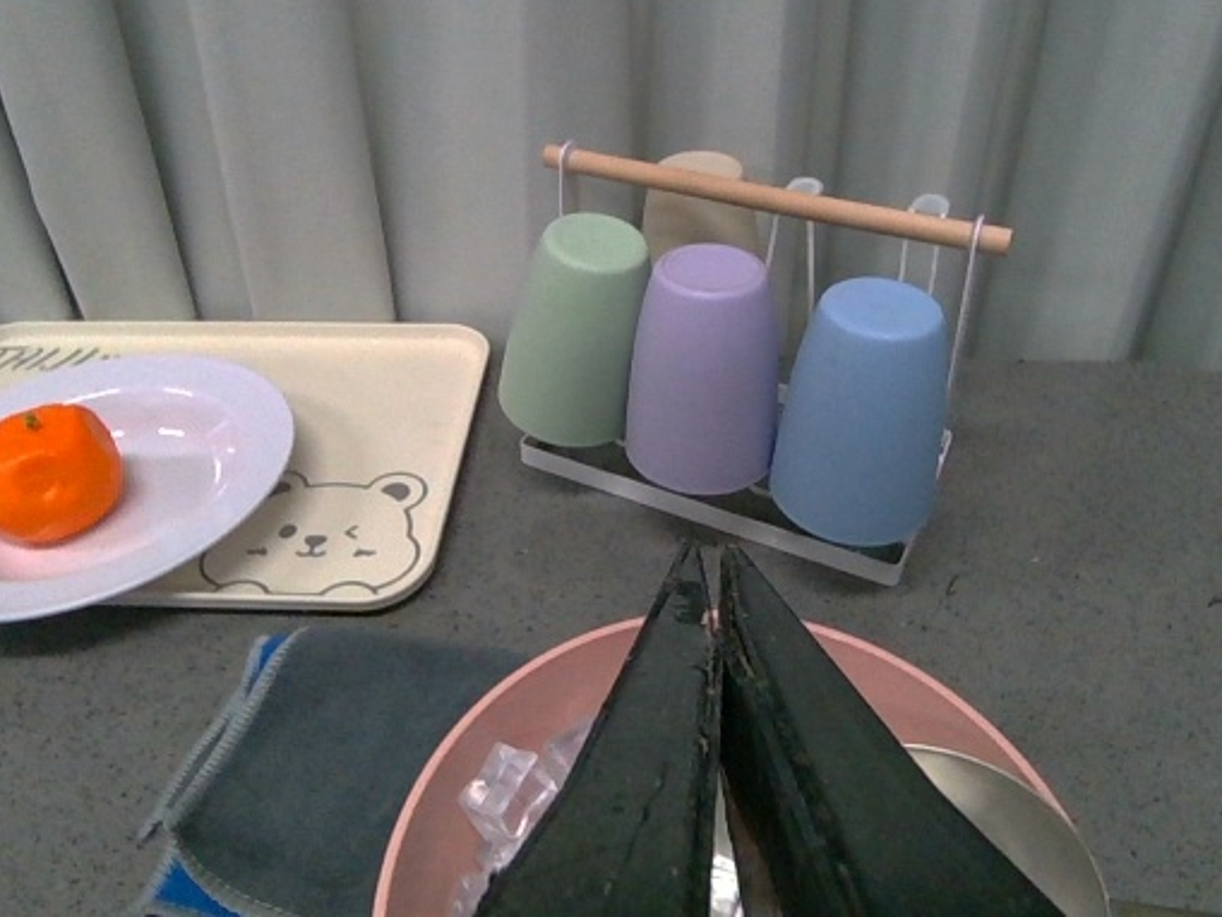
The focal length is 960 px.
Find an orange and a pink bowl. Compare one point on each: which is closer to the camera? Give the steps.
Orange: at (42, 474), depth ≈ 49.1 cm
Pink bowl: at (543, 699), depth ≈ 32.4 cm
Depths: 32.4 < 49.1
Closer to the camera: pink bowl
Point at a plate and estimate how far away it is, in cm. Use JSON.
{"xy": [202, 426], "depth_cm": 58.8}
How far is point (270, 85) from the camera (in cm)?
58.7
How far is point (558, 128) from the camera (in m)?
0.600
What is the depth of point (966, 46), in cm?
57.4
